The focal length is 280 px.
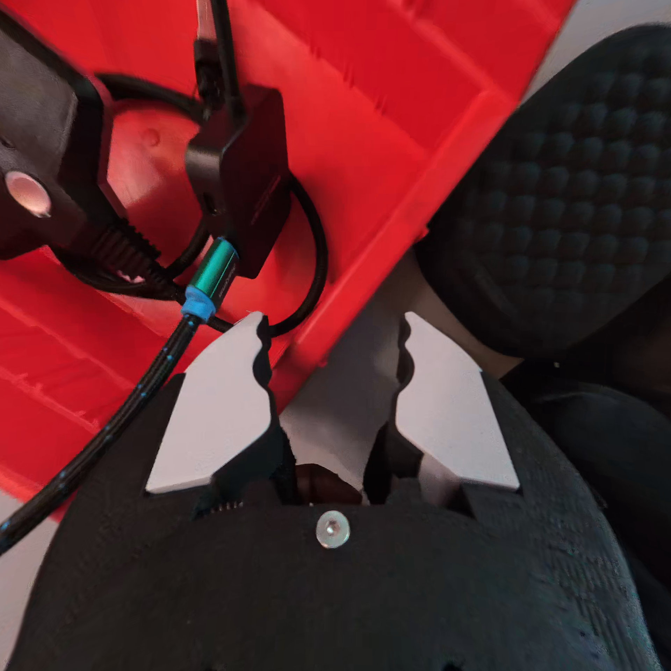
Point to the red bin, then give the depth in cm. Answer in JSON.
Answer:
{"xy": [363, 109], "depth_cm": 16.0}

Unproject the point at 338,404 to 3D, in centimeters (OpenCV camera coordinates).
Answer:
(0.2, 4.5, 18.3)

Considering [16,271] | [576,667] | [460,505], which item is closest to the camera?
[576,667]

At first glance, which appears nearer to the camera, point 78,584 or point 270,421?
point 78,584

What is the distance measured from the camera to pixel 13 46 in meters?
0.09

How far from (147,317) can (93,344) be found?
3.7cm

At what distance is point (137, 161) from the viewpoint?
16.2 cm

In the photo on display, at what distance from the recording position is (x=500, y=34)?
10.0 centimetres

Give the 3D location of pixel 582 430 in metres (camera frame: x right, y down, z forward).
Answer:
(0.201, 0.077, 0.229)

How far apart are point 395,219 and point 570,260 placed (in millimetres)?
111

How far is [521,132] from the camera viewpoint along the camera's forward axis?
0.494 feet

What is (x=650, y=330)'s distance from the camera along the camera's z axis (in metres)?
0.22

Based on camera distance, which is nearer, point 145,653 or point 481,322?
point 145,653

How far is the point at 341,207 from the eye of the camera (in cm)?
16.6

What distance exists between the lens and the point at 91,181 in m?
0.12

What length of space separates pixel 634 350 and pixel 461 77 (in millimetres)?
246

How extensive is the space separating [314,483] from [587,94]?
0.24 m

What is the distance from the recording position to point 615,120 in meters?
0.15
